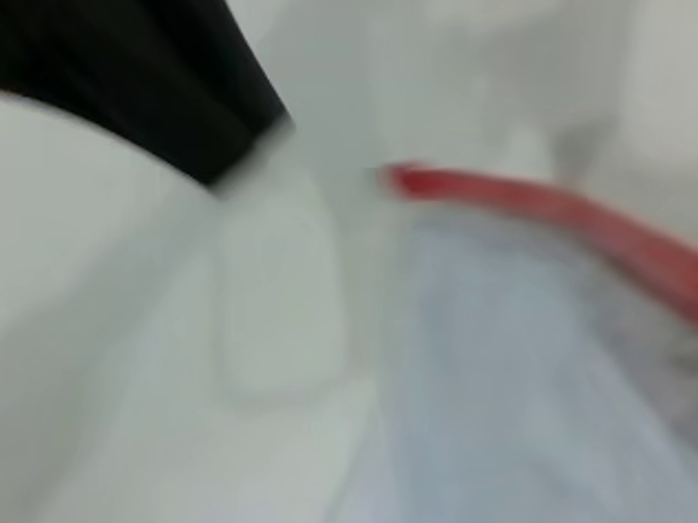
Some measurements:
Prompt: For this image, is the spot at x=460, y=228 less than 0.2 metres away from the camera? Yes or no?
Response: no

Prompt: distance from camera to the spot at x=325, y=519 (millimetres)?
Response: approximately 403 millimetres

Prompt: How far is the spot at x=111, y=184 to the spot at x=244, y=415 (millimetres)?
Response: approximately 165 millimetres

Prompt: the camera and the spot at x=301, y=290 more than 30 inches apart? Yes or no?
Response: no

